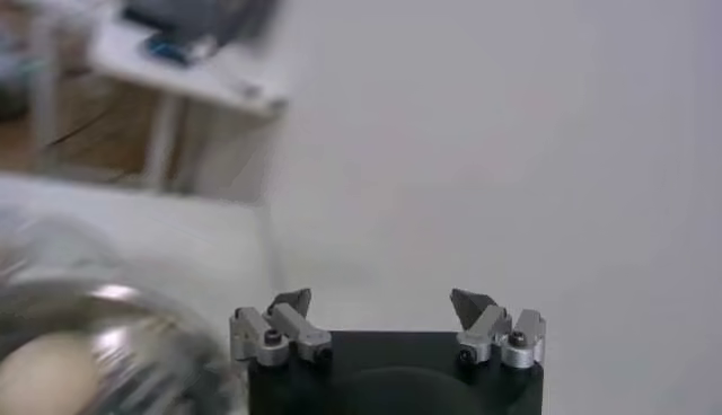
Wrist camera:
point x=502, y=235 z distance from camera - 32.8 centimeters
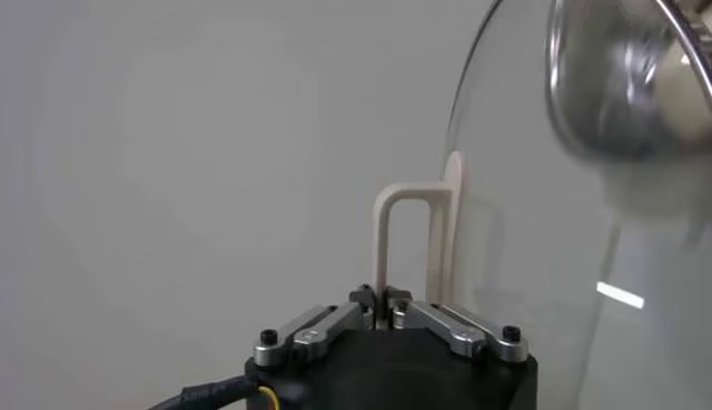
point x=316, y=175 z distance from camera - 56.3 centimeters
